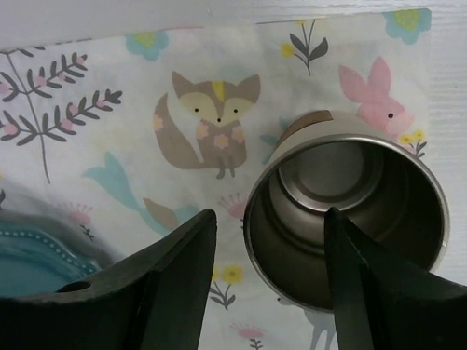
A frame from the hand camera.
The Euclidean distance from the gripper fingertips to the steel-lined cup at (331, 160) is 7.4 cm.
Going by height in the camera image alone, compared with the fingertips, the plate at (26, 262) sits lower.
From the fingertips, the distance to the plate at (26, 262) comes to 19.5 cm.
